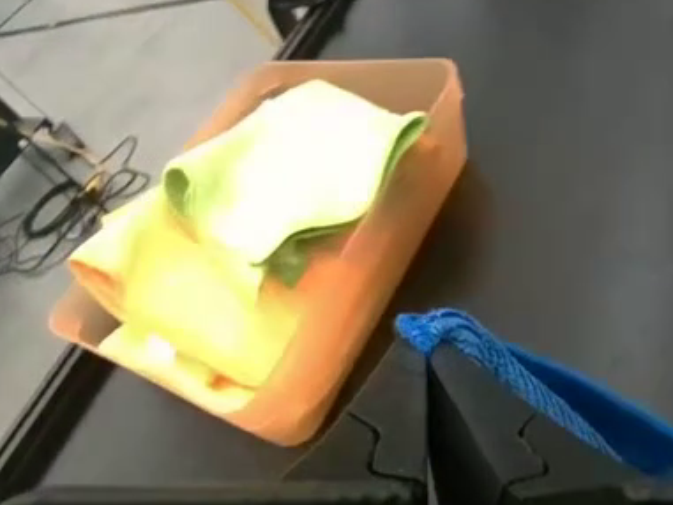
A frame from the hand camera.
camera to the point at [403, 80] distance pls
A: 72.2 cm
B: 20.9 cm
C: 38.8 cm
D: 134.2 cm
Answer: C
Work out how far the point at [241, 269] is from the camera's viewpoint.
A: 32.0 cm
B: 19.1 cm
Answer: A
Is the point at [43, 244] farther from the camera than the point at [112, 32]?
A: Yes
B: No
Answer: B
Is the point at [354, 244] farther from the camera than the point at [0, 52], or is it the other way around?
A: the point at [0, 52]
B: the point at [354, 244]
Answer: A
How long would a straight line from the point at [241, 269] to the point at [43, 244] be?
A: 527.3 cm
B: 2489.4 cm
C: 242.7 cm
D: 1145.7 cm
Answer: C
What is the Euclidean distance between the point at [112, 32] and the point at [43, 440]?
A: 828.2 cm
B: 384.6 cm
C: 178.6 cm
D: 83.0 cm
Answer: B
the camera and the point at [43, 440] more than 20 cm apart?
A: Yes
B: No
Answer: A
